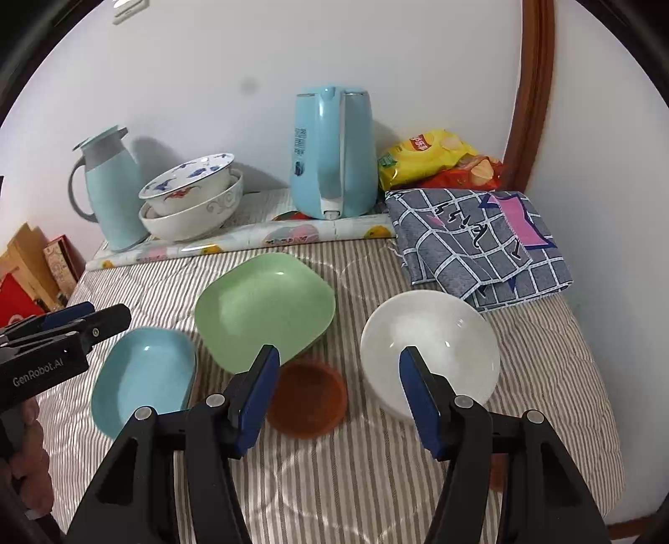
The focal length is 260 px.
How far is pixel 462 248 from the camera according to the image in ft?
0.963

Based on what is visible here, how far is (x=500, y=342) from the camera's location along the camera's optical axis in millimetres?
255

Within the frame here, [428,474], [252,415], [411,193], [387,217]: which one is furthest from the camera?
[387,217]

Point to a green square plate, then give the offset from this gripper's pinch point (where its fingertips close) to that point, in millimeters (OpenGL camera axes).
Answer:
[263, 309], offset (-91, 8, -164)

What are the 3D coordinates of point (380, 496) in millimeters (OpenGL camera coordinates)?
(34, -177, -162)

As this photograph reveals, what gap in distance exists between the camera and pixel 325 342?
0.265 meters

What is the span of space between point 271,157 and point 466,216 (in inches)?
14.60

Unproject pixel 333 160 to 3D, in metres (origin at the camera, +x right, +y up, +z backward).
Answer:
(-0.007, 0.143, -0.272)

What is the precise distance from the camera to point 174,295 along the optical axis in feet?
1.010

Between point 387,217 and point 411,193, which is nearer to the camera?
point 411,193

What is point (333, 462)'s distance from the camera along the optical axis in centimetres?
18.4

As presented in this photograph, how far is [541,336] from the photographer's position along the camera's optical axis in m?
0.256

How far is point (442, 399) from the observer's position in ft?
0.249

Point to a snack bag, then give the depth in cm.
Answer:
(430, 154), 37.6 cm

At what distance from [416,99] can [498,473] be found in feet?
1.890

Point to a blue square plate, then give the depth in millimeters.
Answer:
(146, 377), 220 millimeters

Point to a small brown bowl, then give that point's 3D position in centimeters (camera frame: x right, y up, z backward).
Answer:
(307,400), at (-2.9, -10.1, -21.1)

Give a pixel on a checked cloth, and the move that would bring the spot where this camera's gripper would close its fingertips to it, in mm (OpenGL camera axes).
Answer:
(481, 239), offset (193, 101, -184)

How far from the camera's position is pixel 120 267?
35.0 centimetres

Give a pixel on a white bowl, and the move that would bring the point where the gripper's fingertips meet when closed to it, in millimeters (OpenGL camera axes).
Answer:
[430, 348], offset (86, -24, -104)

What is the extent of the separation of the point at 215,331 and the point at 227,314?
3.0cm

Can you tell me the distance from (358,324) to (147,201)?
367 mm

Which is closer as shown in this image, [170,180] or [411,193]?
[411,193]
